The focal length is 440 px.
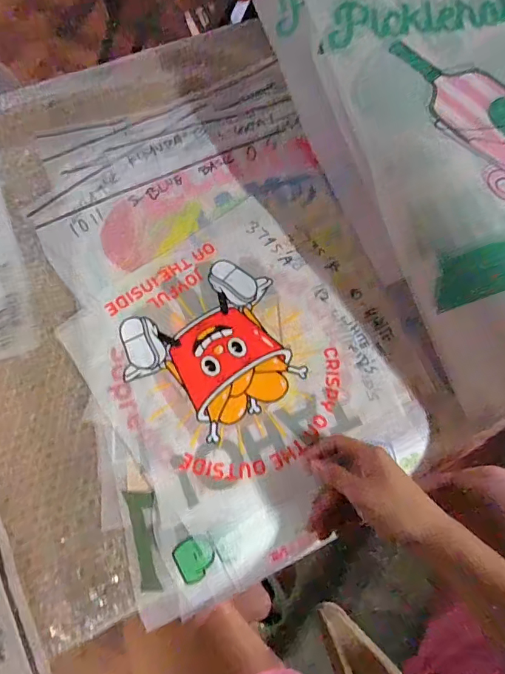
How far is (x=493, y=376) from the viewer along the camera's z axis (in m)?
0.437

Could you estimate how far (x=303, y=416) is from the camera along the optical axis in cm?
45.4

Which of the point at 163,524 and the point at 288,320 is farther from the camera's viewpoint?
the point at 288,320

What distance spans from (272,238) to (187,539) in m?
0.334

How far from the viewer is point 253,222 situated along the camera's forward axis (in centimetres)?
53.1

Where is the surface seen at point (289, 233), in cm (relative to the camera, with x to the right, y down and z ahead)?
(4.4, -12.2, 52.6)

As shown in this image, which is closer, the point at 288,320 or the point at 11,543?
the point at 11,543

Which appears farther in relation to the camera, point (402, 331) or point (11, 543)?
point (402, 331)

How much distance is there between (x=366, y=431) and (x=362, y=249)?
19.6 cm

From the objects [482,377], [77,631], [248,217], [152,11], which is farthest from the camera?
[152,11]

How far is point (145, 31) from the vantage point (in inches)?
45.92

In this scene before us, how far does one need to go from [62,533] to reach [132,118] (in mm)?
501

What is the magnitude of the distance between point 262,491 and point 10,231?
0.385m

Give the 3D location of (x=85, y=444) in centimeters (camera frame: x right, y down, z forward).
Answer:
(-16.3, 10.5, 43.5)

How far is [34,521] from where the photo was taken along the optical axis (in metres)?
0.406

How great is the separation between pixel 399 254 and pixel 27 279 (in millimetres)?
402

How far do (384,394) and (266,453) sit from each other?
0.451ft

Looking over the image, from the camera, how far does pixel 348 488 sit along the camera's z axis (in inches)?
15.63

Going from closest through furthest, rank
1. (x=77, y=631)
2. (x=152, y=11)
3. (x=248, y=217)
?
1. (x=77, y=631)
2. (x=248, y=217)
3. (x=152, y=11)

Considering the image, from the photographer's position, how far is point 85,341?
473 millimetres

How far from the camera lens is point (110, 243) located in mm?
516

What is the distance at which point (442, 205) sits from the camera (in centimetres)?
45.0

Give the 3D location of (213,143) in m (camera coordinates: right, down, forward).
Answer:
(-0.050, -0.253, 0.582)
